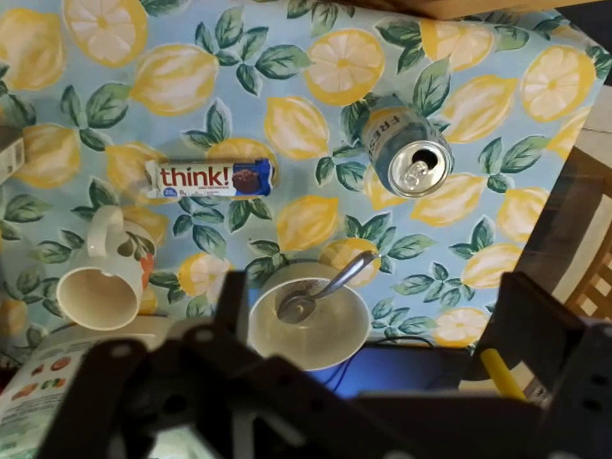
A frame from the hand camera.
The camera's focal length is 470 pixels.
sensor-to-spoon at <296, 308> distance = 602 mm
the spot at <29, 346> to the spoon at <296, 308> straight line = 360 mm
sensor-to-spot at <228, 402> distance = 97 mm
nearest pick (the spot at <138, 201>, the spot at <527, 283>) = the spot at <527, 283>
